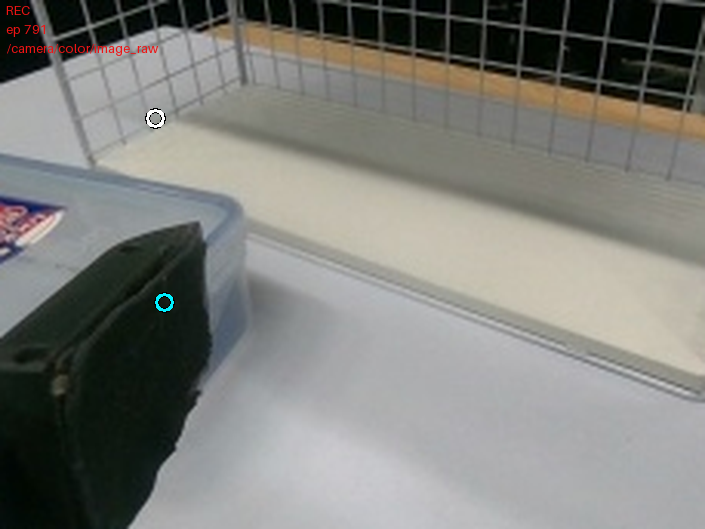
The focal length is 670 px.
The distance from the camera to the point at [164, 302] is 8.3cm.
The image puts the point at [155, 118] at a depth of 53.0cm.
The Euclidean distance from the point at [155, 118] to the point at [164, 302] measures 48.0cm.
